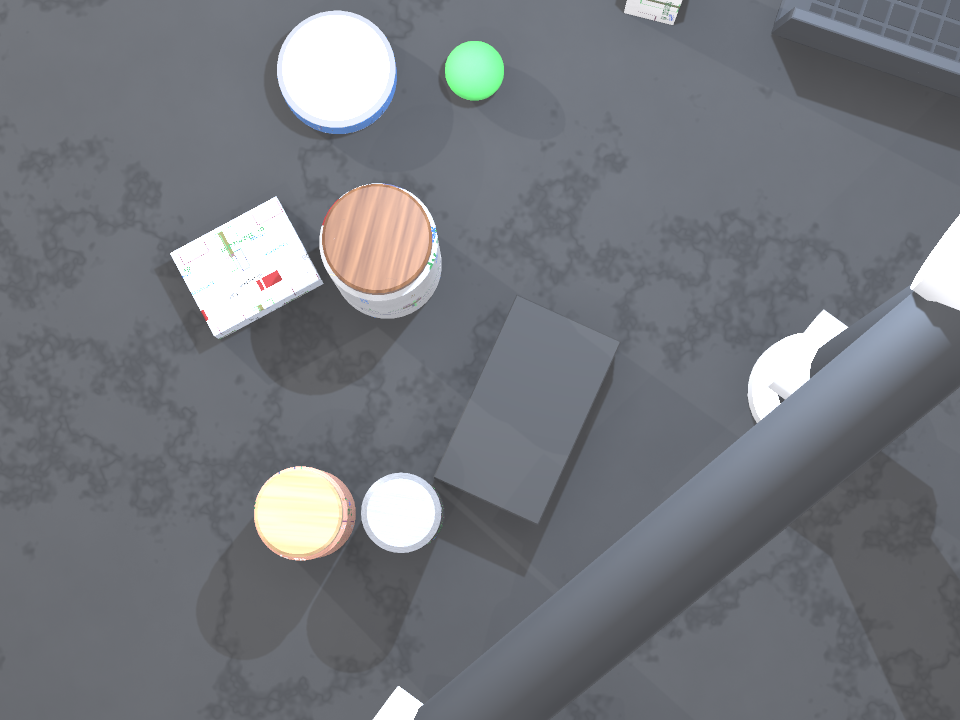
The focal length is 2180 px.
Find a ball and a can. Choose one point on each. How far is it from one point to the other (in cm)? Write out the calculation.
Ball: at (474, 70), depth: about 154.9 cm
Can: at (402, 513), depth: about 143.4 cm
Gap across the image: about 31.0 cm
Depth gap = 154.9 - 143.4 = 11.5 cm
Total distance = sqrt(gap across the image^2 + depth gap^2) = sqrt(31.0^2 + 11.5^2) = 33.1 cm
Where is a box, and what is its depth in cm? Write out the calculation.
Pixel: (246, 268)
Edge pixels: (194, 296), (299, 239)
Apparent size = sqrt((299 - 194)^2 + (296 - 239)^2) = 119 px
Physical size: about 8.5 cm
Depth = focal length * physical size / apparent size = 2180 * 8.5 / 119 = 155.7 cm
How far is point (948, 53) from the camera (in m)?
1.578
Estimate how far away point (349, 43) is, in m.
1.558
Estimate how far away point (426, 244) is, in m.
1.428
